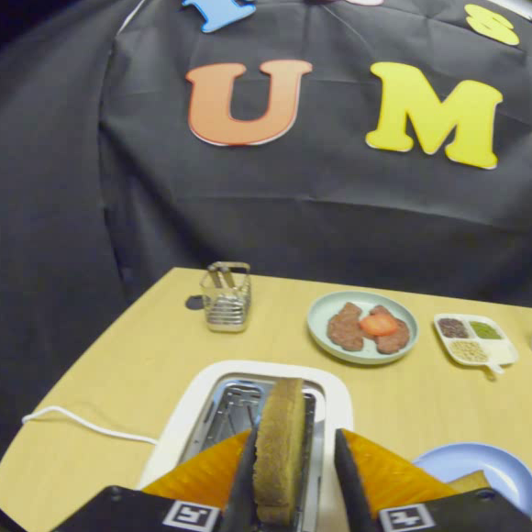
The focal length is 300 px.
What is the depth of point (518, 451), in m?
0.284
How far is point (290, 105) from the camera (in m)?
0.559
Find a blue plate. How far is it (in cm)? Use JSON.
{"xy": [493, 469], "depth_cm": 25.4}
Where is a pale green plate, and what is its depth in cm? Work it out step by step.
Location: (322, 327)
Endpoints: (309, 328), (418, 328)
Span in the image = 418 - 309 = 109 px
Physical span ~ 20.1 cm
Distance = focal length * physical span / span in the image = 300 * 20.1 / 109 = 55.3 cm
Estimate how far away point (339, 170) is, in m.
0.649
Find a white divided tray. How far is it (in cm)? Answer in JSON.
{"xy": [505, 354], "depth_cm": 46.2}
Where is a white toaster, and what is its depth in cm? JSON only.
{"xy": [338, 400], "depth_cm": 19.5}
